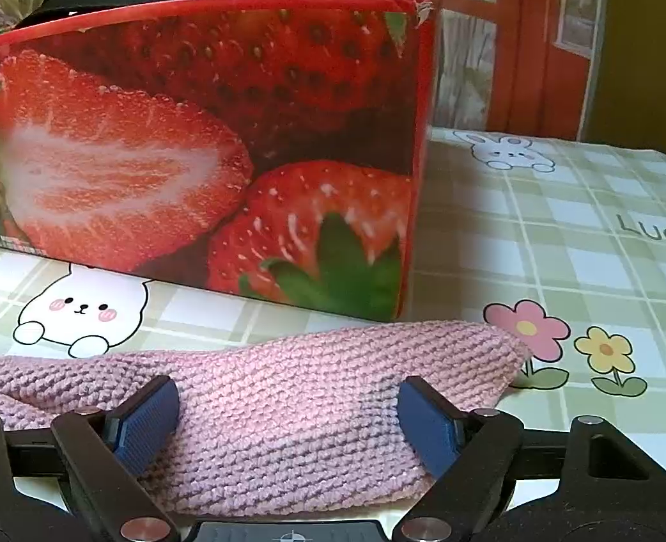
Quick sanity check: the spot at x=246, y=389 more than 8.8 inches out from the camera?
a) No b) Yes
a) No
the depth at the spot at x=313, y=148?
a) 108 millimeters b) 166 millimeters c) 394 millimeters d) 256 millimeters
b) 166 millimeters
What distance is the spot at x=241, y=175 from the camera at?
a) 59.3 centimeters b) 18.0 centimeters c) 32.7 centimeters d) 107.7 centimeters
b) 18.0 centimeters
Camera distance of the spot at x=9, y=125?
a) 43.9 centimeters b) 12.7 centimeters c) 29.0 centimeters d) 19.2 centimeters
d) 19.2 centimeters
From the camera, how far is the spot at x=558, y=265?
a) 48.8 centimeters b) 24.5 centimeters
b) 24.5 centimeters
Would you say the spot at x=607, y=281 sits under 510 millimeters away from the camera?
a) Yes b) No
a) Yes
